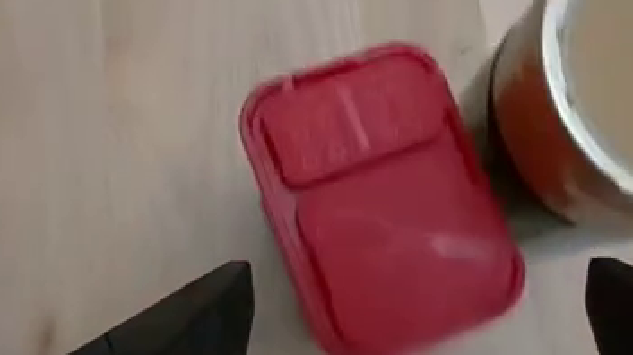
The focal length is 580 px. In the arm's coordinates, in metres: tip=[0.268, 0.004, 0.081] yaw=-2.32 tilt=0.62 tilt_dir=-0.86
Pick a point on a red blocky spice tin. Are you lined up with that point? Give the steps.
Red blocky spice tin: pixel (379, 198)
Going straight down, the gripper lands at: (410, 285)
Gap right in the image ≈ -0.006 m
Gap up in the image ≈ 0.017 m
Image right, in the arm's axes = (cos(yaw), sin(yaw)) = (cos(-2.32), sin(-2.32)) = (-0.681, -0.732)
Image up, in the arm's axes = (-sin(yaw), cos(yaw)) = (0.732, -0.681)
Move = gap right * image right + gap up * image up = -0.006 * (-0.681, -0.732) + 0.017 * (0.732, -0.681) = (0.017, -0.007) m
Target = tip + move = (0.268, 0.004) + (0.017, -0.007) = (0.285, -0.003) m
Distance to move = sqrt(0.017^2 + (-0.007)^2) = 0.018 m
Lined up (within 0.02 m)? 0.018 < 0.02, so yes
